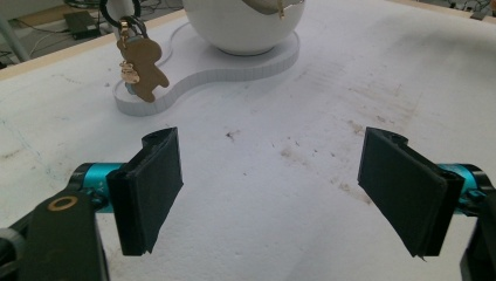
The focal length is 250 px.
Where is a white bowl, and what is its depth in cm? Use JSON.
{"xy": [245, 32], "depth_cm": 25.2}
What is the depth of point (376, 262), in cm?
14.9
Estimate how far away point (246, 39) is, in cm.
26.0
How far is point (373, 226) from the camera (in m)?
0.165
